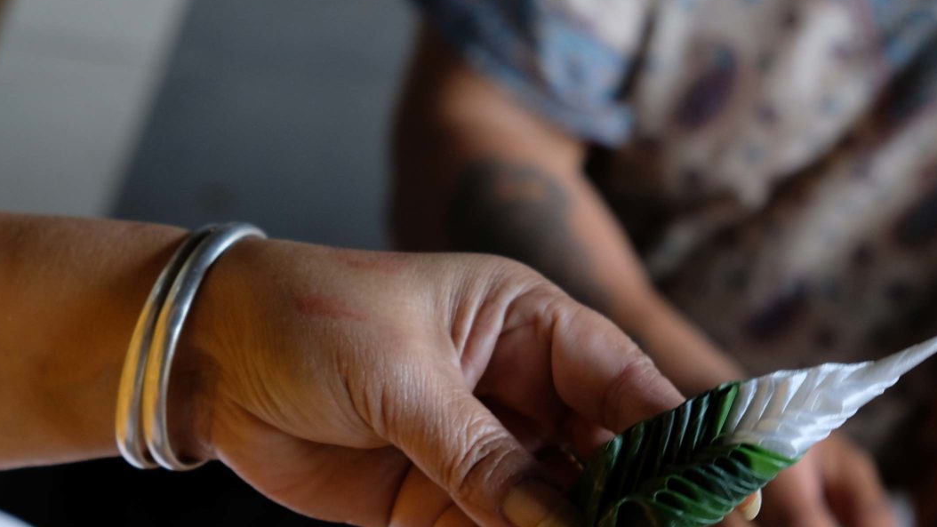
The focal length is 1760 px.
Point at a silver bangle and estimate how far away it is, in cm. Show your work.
Pixel: (172, 339)
Endpoints: (148, 450), (214, 227)
Size in the image = √((214 - 148)² + (450 - 227)²) = 233 px
True size ≈ 6.5 cm
Depth = focal length · true size / size in the image = 1760 · 6.5 / 233 = 49.1 cm
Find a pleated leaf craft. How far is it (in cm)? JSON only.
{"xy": [677, 478], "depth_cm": 42.1}
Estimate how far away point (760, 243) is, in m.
0.892
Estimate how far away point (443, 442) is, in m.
0.459
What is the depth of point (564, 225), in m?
0.835
